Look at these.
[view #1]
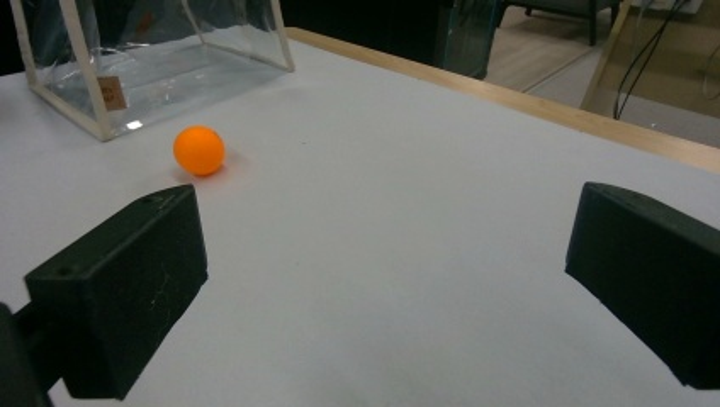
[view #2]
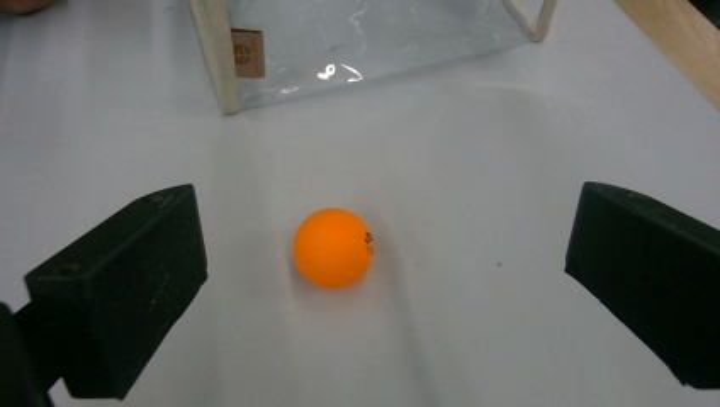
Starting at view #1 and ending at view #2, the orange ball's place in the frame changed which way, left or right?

Right.

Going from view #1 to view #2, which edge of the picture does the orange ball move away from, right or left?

Left.

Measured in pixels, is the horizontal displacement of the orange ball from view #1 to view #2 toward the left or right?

Right.

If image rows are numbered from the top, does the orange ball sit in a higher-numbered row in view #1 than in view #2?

No.

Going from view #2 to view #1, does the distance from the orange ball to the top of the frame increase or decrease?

Decrease.

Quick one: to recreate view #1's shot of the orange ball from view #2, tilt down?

Yes.

